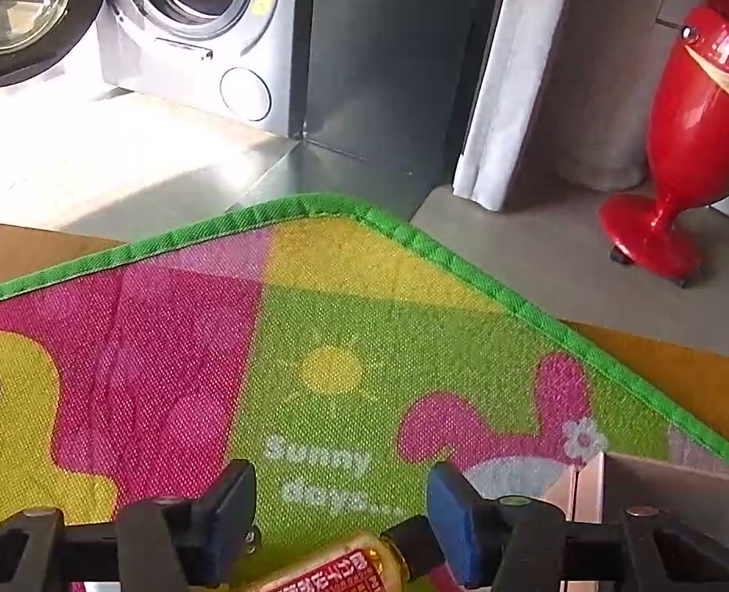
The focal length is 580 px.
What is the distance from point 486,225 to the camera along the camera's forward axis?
3.780 ft

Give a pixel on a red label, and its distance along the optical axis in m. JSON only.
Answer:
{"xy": [324, 590], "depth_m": 0.161}

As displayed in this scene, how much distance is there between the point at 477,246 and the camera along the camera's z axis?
1.108 metres

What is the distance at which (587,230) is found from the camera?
119.4cm

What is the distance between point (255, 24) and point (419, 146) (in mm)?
429

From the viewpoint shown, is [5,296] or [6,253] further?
[6,253]

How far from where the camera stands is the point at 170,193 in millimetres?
1154

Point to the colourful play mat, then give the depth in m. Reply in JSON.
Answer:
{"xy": [175, 356], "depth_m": 0.244}

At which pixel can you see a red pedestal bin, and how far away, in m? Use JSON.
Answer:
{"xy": [715, 66], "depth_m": 0.794}

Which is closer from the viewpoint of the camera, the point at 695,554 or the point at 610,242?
the point at 695,554

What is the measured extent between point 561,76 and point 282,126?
622mm

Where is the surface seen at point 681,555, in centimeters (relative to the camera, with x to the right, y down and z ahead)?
(5.0, 3.9, 7.5)

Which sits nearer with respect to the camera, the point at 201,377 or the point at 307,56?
the point at 201,377

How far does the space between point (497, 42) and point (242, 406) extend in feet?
2.993

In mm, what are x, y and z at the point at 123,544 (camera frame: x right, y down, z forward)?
(-36, 37, 77)

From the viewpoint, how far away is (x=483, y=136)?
42.62 inches

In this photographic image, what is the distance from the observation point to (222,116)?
1335 millimetres

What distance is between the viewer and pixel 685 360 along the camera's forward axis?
289mm

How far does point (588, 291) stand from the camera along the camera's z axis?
1.071 meters

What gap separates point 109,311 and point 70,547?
0.630 ft
